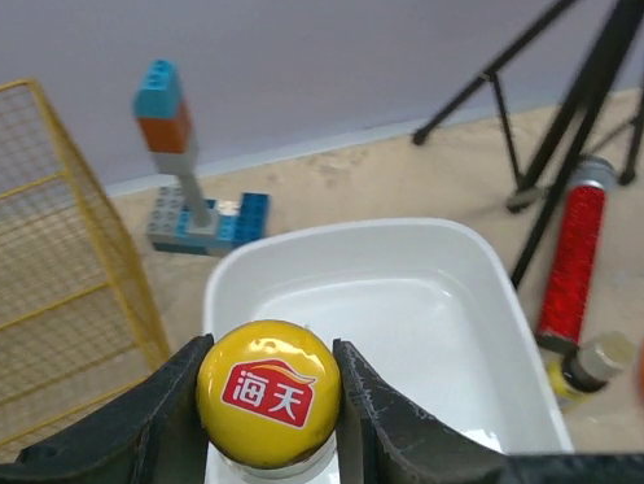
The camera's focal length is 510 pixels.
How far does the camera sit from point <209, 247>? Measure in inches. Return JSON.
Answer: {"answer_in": 22}
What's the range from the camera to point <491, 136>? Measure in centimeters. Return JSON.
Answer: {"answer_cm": 65}
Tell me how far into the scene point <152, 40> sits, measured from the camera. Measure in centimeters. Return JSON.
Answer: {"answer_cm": 51}
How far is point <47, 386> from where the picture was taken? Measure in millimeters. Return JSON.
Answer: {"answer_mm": 492}
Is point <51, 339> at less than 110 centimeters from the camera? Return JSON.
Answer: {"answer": true}
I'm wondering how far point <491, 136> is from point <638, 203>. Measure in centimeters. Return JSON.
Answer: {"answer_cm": 18}
